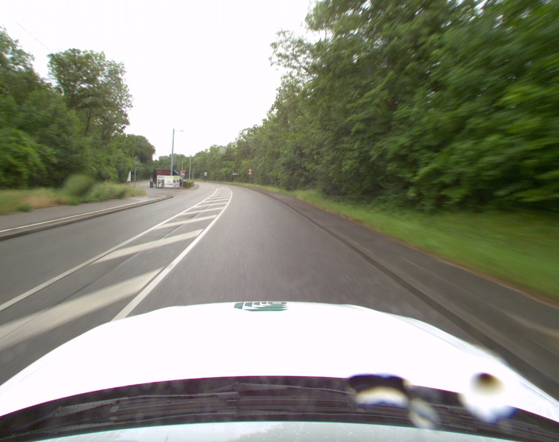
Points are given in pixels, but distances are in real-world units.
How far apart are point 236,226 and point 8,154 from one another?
50.9 ft

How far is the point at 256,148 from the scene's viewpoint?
75070 millimetres

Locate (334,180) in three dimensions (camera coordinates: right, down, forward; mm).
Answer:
(3204, -2433, 19637)

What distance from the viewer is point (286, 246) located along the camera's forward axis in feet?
24.8

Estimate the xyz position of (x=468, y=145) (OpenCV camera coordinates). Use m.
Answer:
(5.43, -2.21, 9.65)

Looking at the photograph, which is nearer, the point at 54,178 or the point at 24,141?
the point at 24,141

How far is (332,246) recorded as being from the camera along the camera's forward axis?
766 cm

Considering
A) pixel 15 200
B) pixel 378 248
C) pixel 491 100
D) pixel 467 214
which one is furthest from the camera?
pixel 15 200

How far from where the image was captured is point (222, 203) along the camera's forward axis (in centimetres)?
2162

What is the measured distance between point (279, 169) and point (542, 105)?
109ft

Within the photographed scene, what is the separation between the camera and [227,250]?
285 inches

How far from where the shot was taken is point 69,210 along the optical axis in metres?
14.0

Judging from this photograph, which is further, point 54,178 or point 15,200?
point 54,178

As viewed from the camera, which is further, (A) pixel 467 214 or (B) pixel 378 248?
(A) pixel 467 214

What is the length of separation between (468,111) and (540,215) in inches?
127

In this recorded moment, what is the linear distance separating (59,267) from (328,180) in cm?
1761

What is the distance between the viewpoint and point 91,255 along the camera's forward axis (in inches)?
260

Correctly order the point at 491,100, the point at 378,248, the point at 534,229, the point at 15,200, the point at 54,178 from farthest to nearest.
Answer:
the point at 54,178, the point at 15,200, the point at 491,100, the point at 534,229, the point at 378,248

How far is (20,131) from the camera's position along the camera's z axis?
19.2 meters

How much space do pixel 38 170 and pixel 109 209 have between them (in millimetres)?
7769

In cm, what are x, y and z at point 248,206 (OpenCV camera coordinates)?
(-189, -88, 1900)

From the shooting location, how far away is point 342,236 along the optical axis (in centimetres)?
833

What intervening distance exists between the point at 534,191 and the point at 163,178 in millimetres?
46702
